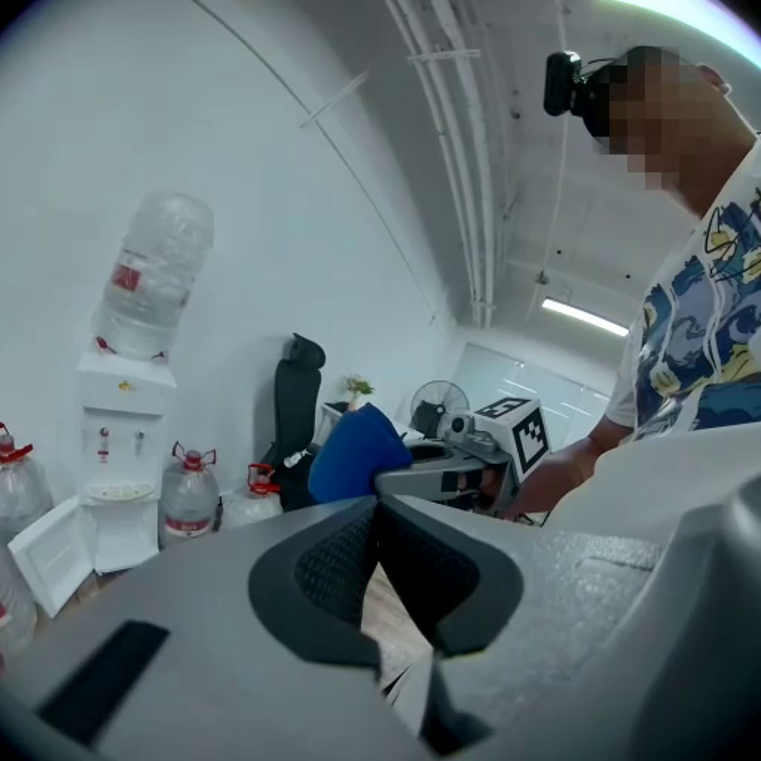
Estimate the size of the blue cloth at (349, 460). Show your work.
True size ≈ 8.9 cm
Edge pixels: (311, 491), (392, 426)
Apparent size = √((392 − 311)² + (491 − 426)²) = 104 px
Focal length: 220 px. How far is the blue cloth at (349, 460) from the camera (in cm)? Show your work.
Depth = focal length × true size / apparent size = 220 × 8.9 / 104 = 18.8 cm
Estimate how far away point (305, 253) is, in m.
1.088
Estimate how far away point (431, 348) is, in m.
3.262
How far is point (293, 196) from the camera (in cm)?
88.8
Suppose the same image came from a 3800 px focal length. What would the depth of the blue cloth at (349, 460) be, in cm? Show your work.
Depth = focal length × true size / apparent size = 3800 × 8.9 / 104 = 325.2 cm
